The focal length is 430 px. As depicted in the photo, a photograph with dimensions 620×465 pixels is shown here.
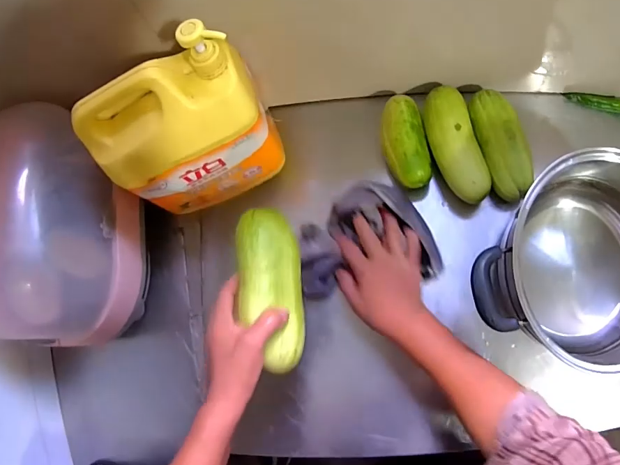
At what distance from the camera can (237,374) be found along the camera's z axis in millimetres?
407

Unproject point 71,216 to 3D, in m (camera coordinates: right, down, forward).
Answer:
(-0.339, -0.028, 0.544)

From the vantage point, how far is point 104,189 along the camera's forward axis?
0.55 meters

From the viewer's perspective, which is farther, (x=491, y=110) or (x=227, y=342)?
(x=491, y=110)

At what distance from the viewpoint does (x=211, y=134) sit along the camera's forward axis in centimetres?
45.9

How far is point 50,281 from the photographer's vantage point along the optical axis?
0.55 m

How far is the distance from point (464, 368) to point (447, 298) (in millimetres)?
156

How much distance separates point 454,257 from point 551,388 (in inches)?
9.62

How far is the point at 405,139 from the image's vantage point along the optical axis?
55.2 cm

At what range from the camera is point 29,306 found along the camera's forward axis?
0.51 metres

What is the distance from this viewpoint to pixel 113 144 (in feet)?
1.44

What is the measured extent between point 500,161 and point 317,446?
0.49 m

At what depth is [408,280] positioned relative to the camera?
0.52 metres

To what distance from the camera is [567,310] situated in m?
0.52

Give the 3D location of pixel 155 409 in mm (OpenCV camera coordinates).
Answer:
(-260, 287, 633)

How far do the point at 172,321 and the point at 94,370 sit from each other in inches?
7.84

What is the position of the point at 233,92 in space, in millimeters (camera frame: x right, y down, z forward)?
(-82, -149, 437)

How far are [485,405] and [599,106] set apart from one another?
1.695 feet

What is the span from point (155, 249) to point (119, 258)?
0.11m
